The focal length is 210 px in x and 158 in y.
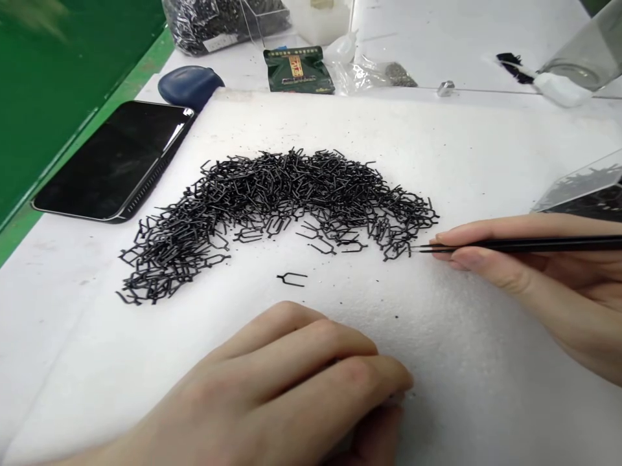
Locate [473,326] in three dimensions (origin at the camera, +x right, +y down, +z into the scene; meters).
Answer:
(0.099, 0.076, 0.115)

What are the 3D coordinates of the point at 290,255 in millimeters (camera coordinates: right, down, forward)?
(-13, 20, 142)

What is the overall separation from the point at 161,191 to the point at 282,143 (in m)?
0.111

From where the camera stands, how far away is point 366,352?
0.318 ft

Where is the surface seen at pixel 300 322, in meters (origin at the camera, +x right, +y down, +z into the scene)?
(-0.004, 0.056, 0.097)

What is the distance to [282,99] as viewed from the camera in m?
0.214

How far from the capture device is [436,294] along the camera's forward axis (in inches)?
4.88

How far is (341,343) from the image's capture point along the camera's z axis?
0.087m

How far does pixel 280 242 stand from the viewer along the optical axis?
0.147 metres

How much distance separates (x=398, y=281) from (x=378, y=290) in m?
0.015

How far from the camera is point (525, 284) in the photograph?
0.274ft

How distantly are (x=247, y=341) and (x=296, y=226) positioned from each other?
91 mm

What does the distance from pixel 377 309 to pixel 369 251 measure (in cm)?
4.9

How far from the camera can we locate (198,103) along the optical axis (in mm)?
216

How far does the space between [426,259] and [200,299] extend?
15.0 cm

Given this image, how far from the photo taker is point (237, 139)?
0.191 meters

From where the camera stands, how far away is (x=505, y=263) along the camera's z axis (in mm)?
88

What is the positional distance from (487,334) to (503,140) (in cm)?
21.4
